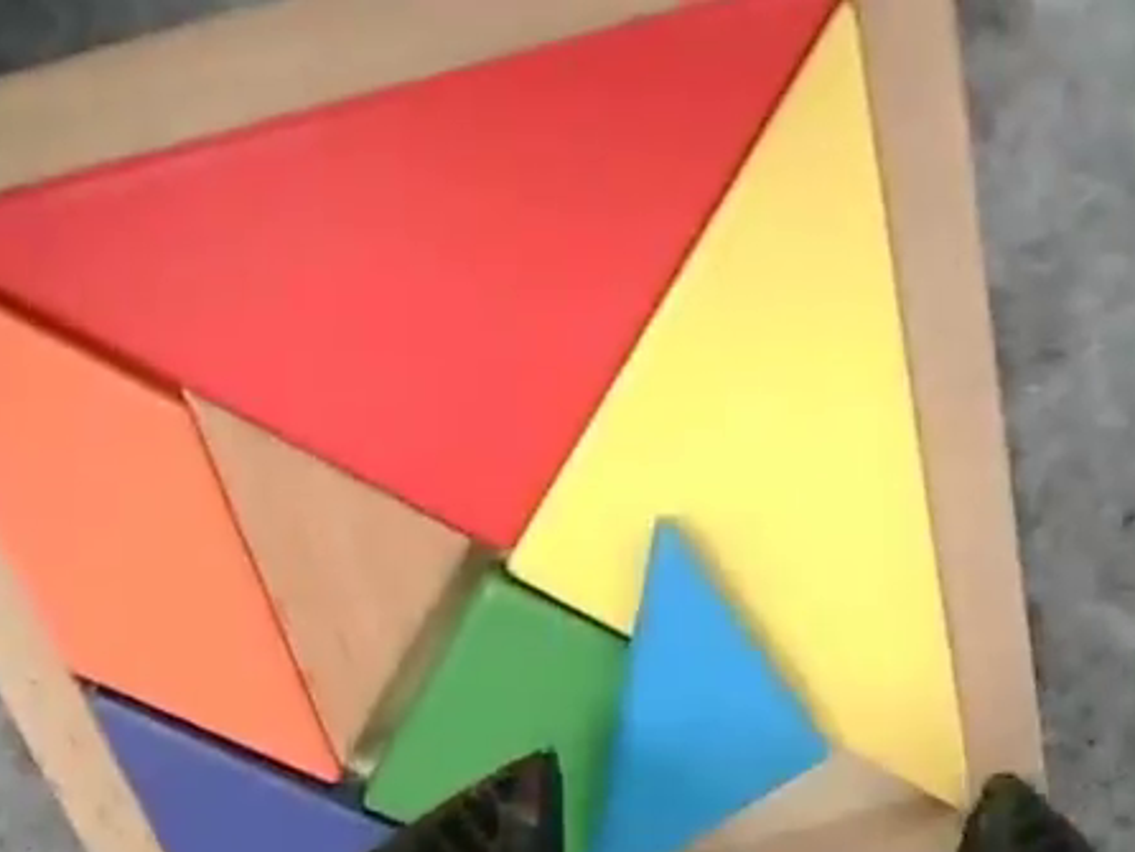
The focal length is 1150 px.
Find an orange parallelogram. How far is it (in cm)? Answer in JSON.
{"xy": [80, 499], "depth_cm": 13.2}
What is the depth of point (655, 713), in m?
0.145
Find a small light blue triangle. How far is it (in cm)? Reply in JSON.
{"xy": [696, 713], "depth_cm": 14.5}
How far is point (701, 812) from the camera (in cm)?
15.1
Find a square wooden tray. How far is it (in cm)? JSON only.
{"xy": [935, 382], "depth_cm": 13.4}
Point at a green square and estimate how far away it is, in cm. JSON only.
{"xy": [494, 723], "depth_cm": 14.7}
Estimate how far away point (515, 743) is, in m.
0.148
